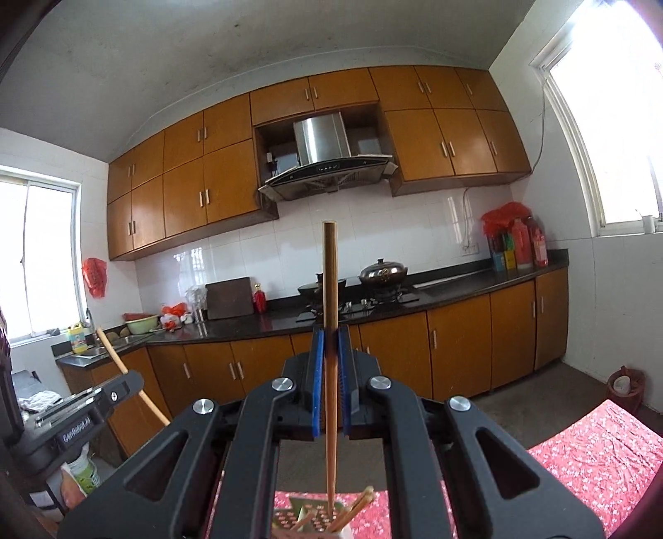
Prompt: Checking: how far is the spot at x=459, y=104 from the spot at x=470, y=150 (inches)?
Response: 15.7 inches

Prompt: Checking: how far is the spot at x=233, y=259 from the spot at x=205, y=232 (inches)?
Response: 12.9 inches

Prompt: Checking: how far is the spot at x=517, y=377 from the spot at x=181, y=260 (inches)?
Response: 112.9 inches

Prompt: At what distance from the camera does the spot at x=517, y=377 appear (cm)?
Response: 129.3 centimetres

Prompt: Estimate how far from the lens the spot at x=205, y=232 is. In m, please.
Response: 1.804 metres

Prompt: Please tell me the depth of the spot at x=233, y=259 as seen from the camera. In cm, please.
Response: 199.4 centimetres

